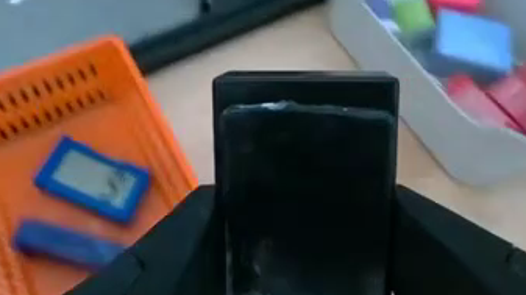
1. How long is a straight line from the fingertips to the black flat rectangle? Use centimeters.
1.7
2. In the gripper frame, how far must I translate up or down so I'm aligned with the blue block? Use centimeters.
10.2 down
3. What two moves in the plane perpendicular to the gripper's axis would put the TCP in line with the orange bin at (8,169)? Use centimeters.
16.3 left, 8.4 down
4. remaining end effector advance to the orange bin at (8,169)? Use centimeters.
18.7
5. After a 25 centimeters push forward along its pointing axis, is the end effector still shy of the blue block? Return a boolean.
false
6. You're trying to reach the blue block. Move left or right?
left
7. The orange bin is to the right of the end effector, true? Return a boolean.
false
